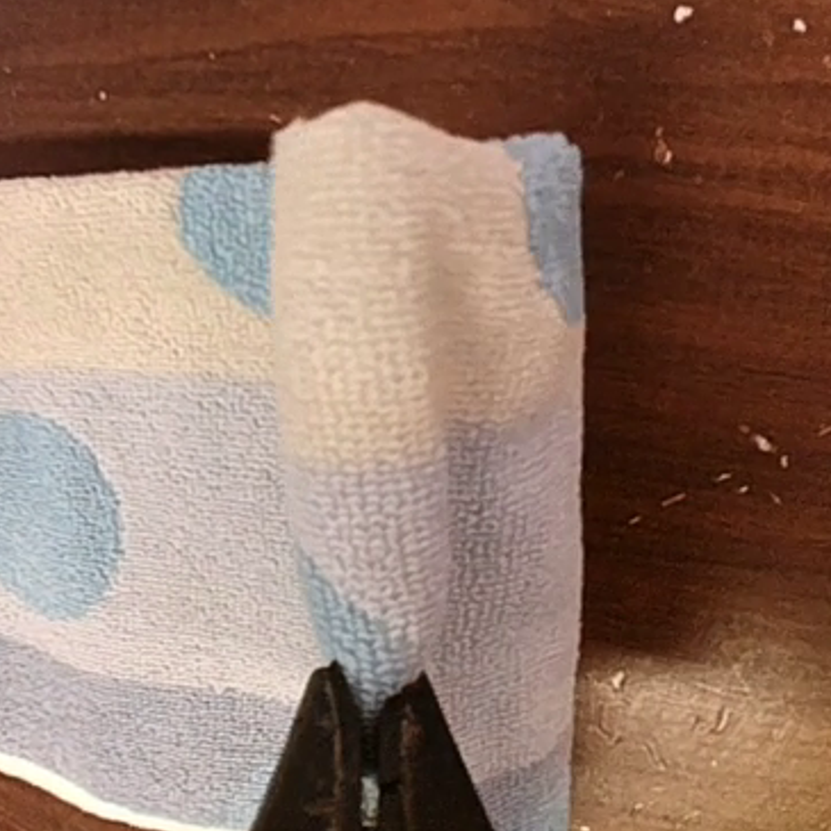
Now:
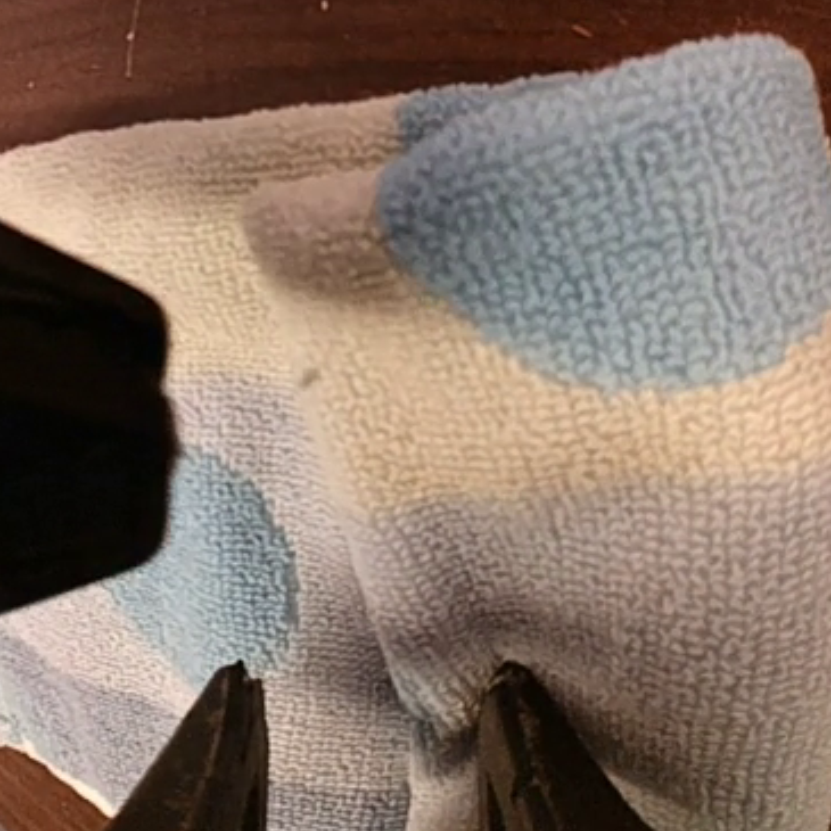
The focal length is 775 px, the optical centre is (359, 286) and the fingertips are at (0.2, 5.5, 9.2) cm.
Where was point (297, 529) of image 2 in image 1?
[121, 481]
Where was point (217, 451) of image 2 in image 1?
[64, 424]
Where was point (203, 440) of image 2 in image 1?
[56, 415]
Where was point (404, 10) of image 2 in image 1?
[157, 101]
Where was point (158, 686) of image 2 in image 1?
[12, 623]
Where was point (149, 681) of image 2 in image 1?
[4, 620]
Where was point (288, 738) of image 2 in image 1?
[123, 644]
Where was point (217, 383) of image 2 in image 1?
[63, 374]
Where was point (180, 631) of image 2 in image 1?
[32, 571]
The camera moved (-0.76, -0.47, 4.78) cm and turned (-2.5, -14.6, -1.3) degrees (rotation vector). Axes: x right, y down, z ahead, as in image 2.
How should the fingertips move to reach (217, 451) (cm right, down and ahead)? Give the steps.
Same point in image 1: (64, 424)
Lens distortion: too large to triangulate
Estimated depth ≈ 10.8 cm
Right of the camera = (x - centre x) * depth / focal length = (217 - 359) * 10.8 / 775 = -2.0 cm
Down from the camera = (y - centre y) * depth / focal length = (451 - 286) * 10.8 / 775 = 2.3 cm
From the fingertips = (right, down, depth) - fingertips = (-2.0, 2.3, 10.8) - (0.2, 5.5, 9.2) = (-2.2, -3.2, 1.6) cm
Between the fingers? no
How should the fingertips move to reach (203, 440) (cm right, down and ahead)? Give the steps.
Same point in image 1: (56, 415)
Lens distortion: too large to triangulate
Estimated depth ≈ 10.9 cm
Right of the camera = (x - centre x) * depth / focal length = (203 - 359) * 10.9 / 775 = -2.2 cm
Down from the camera = (y - centre y) * depth / focal length = (440 - 286) * 10.9 / 775 = 2.2 cm
From the fingertips = (right, down, depth) - fingertips = (-2.2, 2.2, 10.9) - (0.2, 5.5, 9.2) = (-2.4, -3.3, 1.7) cm
Between the fingers? no
